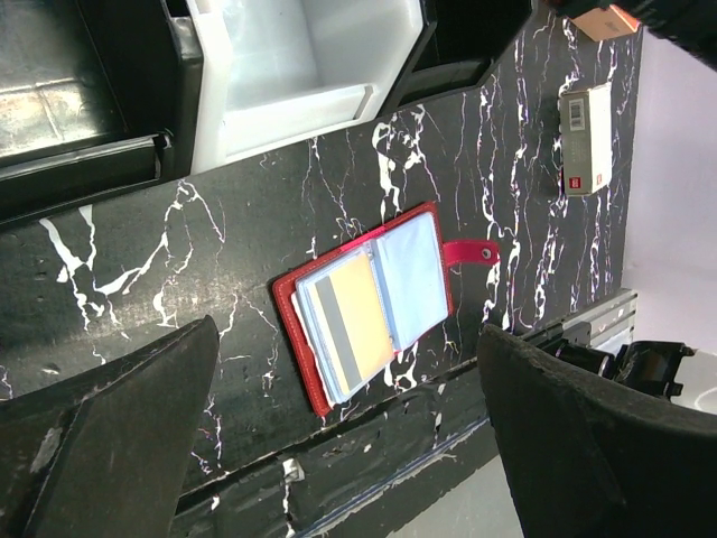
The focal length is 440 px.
Is point 142,262 less than 12 cm from the camera? -> Nope.
Determine whether point 301,52 or point 436,105 is closer to the camera. -> point 301,52
How far from the camera would you say point 391,345 is in cm? -> 33.3
